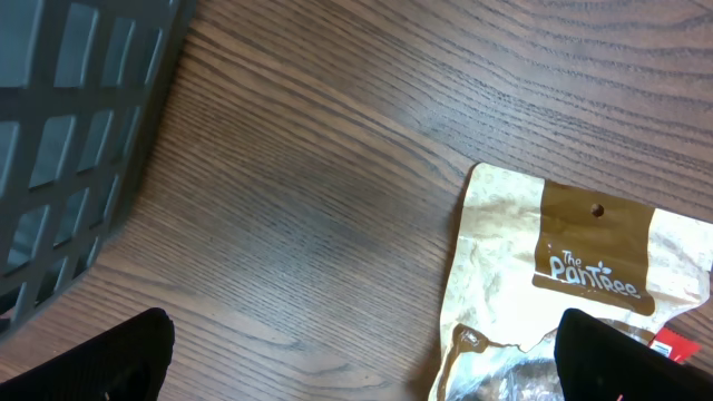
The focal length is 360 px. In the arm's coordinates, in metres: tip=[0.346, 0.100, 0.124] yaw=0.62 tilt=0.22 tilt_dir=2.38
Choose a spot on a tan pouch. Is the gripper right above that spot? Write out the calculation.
Tan pouch: pixel (565, 246)
Where the gripper would land: (366, 204)
Offset right in the picture ~ 0.115 m
Offset up in the picture ~ -0.017 m
Picture right, in the arm's axes = (cos(yaw), sin(yaw)) = (cos(0.62), sin(0.62)) = (0.814, 0.581)
Picture up, in the arm's axes = (-sin(yaw), cos(yaw)) = (-0.581, 0.814)
Move = offset right * picture right + offset up * picture up = 0.115 * (0.814, 0.581) + (-0.017) * (-0.581, 0.814) = (0.103, 0.053) m
Goal = tip + move = (0.346, 0.100) + (0.103, 0.053) = (0.449, 0.153) m
Length of the move = sqrt(0.103**2 + 0.053**2) = 0.116 m
Lined up (within 0.02 m)? 0.116 >= 0.02, so no
